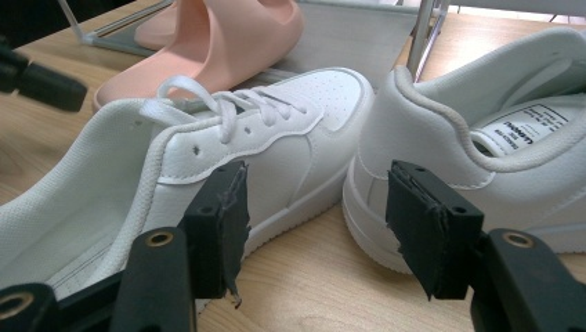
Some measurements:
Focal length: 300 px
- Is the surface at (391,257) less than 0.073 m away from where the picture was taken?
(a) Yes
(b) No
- (b) No
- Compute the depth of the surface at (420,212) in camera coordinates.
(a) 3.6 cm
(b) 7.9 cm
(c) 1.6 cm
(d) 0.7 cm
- (b) 7.9 cm
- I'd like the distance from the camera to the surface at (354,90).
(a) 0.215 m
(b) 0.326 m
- (a) 0.215 m
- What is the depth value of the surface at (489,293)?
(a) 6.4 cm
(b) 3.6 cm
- (a) 6.4 cm
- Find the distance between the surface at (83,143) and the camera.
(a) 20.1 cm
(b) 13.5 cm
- (b) 13.5 cm
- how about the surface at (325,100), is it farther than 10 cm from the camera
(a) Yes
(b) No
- (a) Yes
